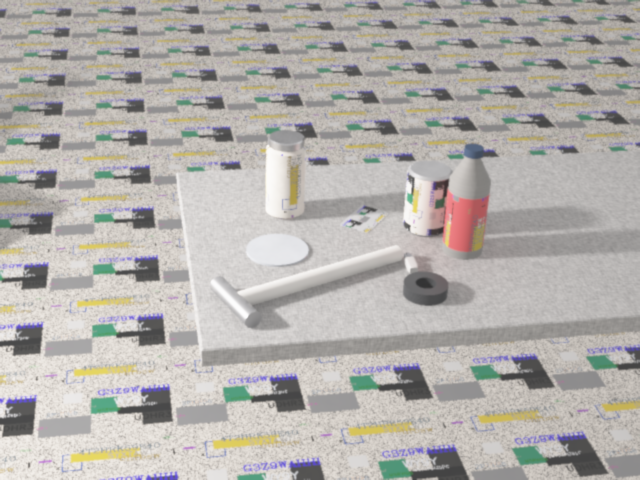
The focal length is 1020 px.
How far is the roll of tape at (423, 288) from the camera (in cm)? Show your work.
True size: about 6.6 cm
Endpoints: (403, 288), (447, 288)
Size in the image = 447 - 403 = 44 px
Distance = focal length * true size / size in the image = 1020 * 6.6 / 44 = 153.0 cm
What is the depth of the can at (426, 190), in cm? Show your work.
True size: about 12.4 cm
Endpoints: (420, 235), (431, 161)
Size in the image = sqrt((431 - 420)^2 + (235 - 161)^2) = 75 px
Distance = focal length * true size / size in the image = 1020 * 12.4 / 75 = 168.6 cm
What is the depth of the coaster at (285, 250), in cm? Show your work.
True size: about 9.8 cm
Endpoints: (246, 250), (307, 250)
Size in the image = 307 - 246 = 61 px
Distance = focal length * true size / size in the image = 1020 * 9.8 / 61 = 163.9 cm
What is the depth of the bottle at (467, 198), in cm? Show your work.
True size: about 19.1 cm
Endpoints: (461, 259), (474, 143)
Size in the image = sqrt((474 - 461)^2 + (259 - 143)^2) = 117 px
Distance = focal length * true size / size in the image = 1020 * 19.1 / 117 = 166.5 cm
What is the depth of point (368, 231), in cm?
171.7
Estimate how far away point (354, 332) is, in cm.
145.7
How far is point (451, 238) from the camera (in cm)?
163.8
